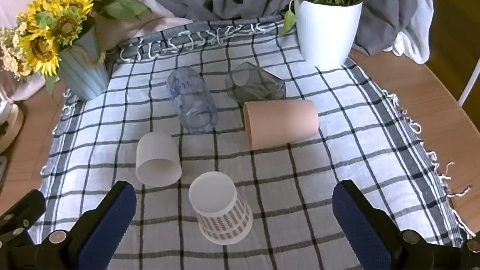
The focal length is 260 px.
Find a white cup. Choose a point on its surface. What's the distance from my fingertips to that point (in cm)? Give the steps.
Where the fingertips would meet: pixel (235, 181), depth ≈ 12.9 cm
White cup: pixel (158, 158), depth ≈ 33.9 cm
Ahead = object depth - fingertip depth = 33.9 - 12.9 = 21.0 cm
Right of the fingertips ≈ -10.5 cm
Down from the fingertips ≈ 2.9 cm
Total distance = √(ahead² + right² + down²) = √(21.0² + (-10.5)² + 2.9²) = 23.7 cm
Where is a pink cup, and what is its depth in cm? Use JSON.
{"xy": [280, 122], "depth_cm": 36.6}
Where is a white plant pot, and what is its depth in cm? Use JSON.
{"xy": [328, 33], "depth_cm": 45.3}
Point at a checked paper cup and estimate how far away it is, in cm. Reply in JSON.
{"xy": [222, 210], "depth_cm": 25.0}
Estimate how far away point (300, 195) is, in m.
0.342
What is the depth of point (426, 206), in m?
0.284
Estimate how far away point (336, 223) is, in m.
0.304
